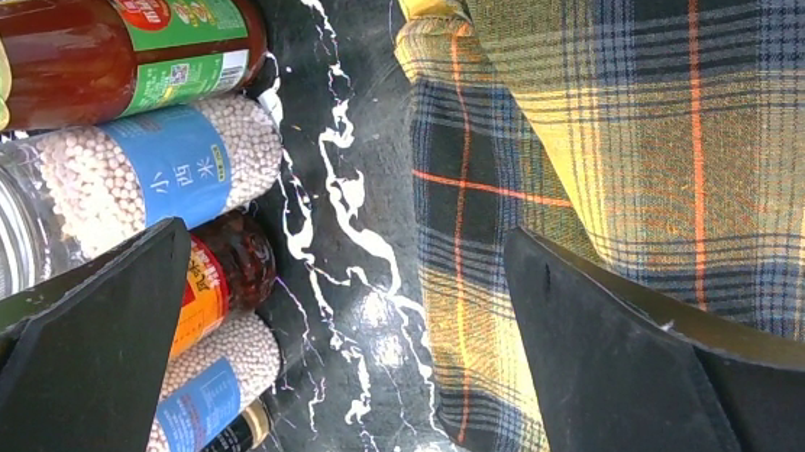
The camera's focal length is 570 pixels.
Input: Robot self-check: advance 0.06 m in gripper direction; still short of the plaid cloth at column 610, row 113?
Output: No.
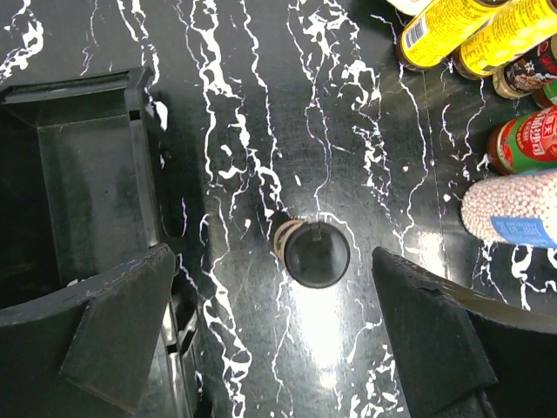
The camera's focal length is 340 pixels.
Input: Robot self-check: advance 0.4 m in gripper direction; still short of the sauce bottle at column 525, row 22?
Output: No.
